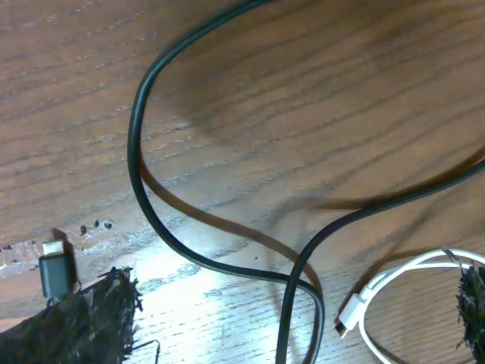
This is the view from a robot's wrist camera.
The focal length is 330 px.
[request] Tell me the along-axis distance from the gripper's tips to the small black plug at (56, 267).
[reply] 55 millimeters
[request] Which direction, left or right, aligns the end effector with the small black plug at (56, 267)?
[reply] left
